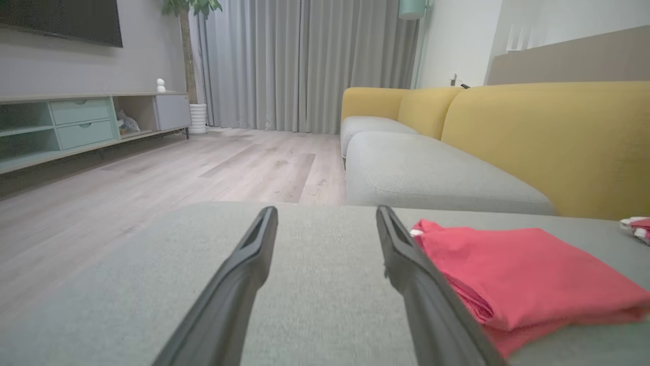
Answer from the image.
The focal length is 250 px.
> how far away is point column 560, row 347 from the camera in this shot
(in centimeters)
20.5 cm
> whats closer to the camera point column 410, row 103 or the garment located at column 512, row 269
the garment located at column 512, row 269
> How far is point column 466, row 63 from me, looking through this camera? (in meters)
1.893 m
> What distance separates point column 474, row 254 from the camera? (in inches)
10.4 in
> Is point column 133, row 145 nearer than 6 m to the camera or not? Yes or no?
yes
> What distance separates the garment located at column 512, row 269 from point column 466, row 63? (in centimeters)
217.8 cm
